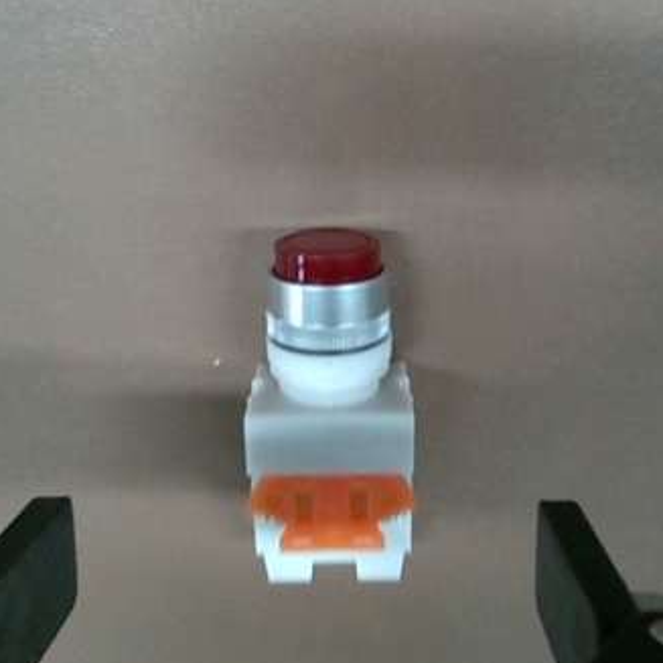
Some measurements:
Distance of the red button at pixel (323,258) from the gripper fingertips, in mm?
60 mm.

